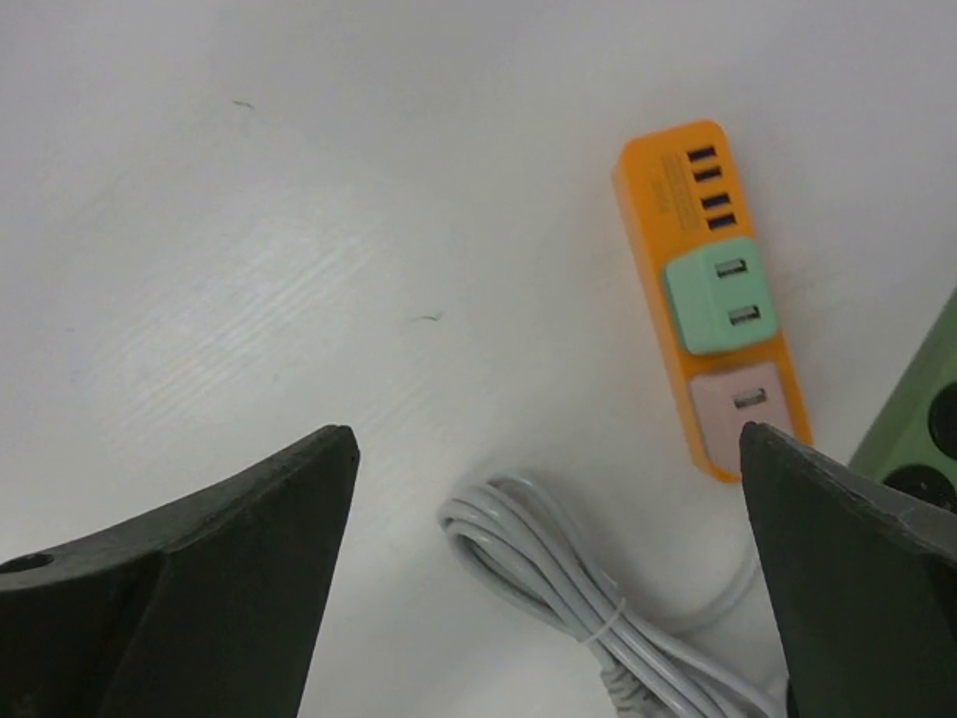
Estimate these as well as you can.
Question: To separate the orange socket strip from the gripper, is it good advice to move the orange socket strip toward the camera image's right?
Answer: yes

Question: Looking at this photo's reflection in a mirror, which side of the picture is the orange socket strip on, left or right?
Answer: left

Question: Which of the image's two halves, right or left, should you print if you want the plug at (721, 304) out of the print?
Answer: left

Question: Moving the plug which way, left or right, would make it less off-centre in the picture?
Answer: left

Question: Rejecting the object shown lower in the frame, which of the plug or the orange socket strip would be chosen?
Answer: the orange socket strip

